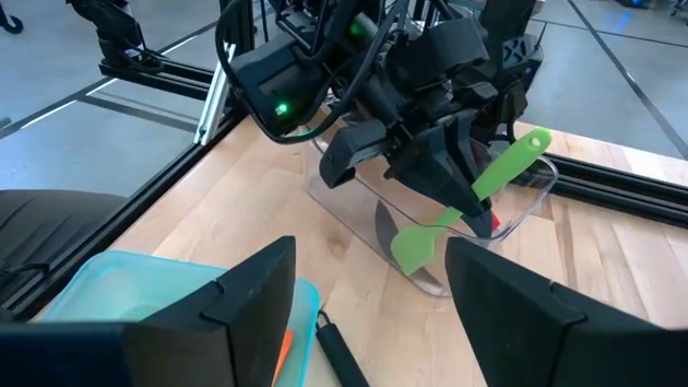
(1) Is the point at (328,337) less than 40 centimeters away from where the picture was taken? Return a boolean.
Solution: true
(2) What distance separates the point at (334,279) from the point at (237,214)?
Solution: 14.1 centimeters
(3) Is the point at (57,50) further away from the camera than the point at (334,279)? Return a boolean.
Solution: true
